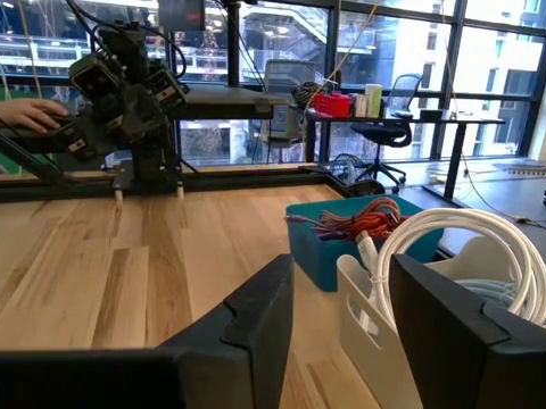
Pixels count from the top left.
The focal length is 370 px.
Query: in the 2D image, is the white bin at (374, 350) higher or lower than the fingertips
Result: Lower.
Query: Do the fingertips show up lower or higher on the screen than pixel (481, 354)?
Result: Higher.
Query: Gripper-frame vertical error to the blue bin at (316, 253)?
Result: 143 millimetres down.
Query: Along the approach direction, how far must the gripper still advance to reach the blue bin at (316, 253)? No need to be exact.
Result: 277 millimetres.
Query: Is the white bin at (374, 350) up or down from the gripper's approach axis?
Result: Down.
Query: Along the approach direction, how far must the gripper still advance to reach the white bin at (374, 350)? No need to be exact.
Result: 125 millimetres.
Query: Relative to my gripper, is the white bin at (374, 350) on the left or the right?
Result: Right.
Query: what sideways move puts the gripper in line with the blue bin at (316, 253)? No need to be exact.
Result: 5 millimetres left.
